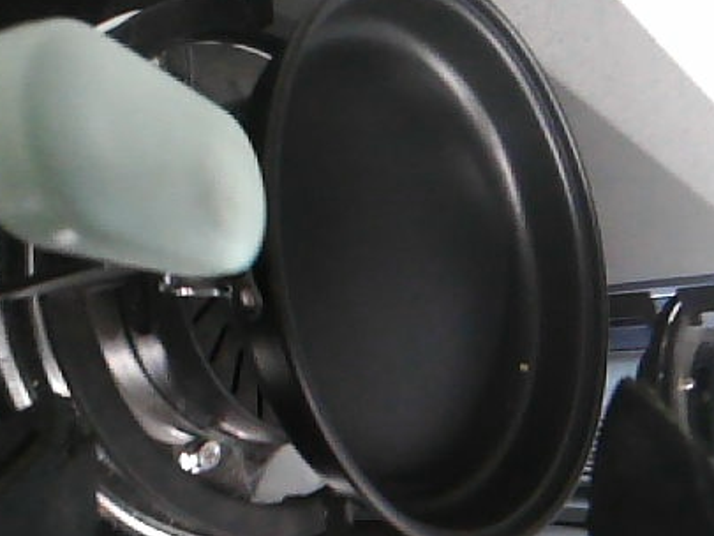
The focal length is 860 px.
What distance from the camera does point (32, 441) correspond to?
9.0cm

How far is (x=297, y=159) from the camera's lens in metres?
0.23

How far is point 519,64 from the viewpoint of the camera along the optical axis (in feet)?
0.94

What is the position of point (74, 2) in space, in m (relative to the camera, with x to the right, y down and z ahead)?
(-0.082, -0.077, 0.254)

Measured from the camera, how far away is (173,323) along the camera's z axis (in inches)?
9.02

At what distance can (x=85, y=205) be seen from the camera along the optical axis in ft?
0.38

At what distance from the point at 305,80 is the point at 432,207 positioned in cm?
7.0

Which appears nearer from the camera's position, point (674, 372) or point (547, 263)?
point (547, 263)

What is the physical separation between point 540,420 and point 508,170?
0.289 ft

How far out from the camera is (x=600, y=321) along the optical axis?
30.1cm

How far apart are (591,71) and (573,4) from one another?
1.66 inches

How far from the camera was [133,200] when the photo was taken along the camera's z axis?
0.12 meters

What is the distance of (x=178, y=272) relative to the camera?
14.0 centimetres

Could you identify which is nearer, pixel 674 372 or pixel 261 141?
pixel 261 141

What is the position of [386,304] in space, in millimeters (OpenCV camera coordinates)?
(9, 11, 253)

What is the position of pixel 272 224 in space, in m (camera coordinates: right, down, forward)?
(-0.018, -0.009, 0.179)

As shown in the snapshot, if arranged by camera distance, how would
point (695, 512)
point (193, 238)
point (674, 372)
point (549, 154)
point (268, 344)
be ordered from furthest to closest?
1. point (674, 372)
2. point (549, 154)
3. point (268, 344)
4. point (193, 238)
5. point (695, 512)

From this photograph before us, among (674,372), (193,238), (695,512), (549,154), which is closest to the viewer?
(695,512)

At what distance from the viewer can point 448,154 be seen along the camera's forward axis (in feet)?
0.95

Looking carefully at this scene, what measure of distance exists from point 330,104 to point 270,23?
57 mm

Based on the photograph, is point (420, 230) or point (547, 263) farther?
point (547, 263)

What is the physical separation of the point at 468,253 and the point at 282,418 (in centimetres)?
12.0
